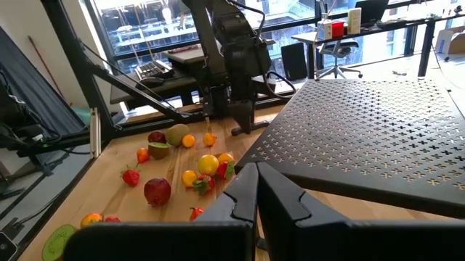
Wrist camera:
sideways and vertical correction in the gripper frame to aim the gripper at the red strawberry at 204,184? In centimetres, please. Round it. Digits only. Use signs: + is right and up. [-7, -18]
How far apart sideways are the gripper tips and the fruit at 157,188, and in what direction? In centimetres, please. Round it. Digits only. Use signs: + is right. -15
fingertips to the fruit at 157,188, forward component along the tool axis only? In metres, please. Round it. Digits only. 0.25
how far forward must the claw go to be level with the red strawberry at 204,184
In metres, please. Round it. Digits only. 0.26
